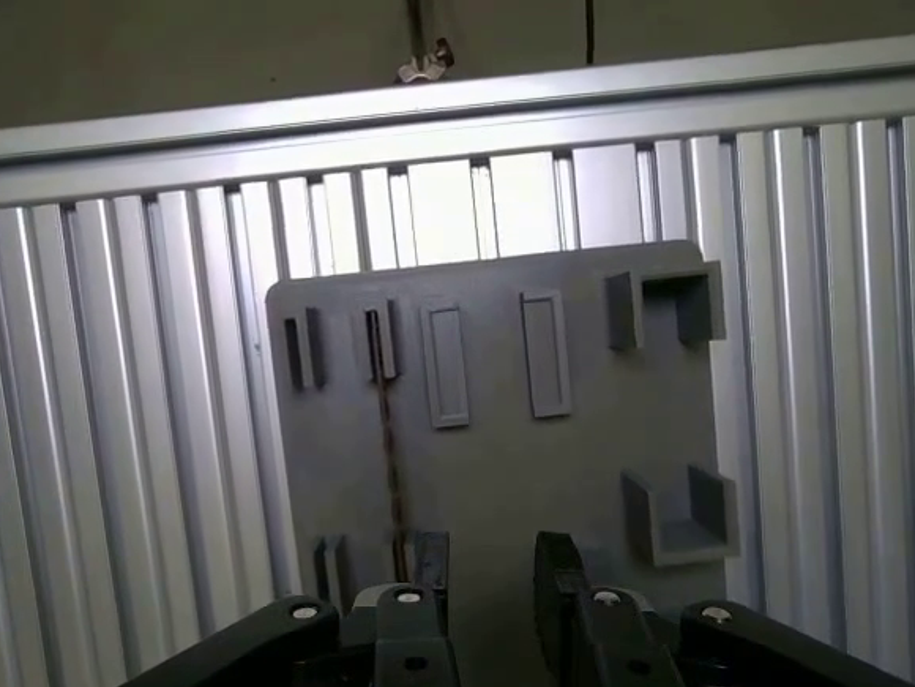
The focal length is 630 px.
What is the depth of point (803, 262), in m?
0.30
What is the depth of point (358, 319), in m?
0.29
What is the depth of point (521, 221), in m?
0.30
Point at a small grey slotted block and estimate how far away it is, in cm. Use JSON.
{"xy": [666, 540], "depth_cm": 27.8}
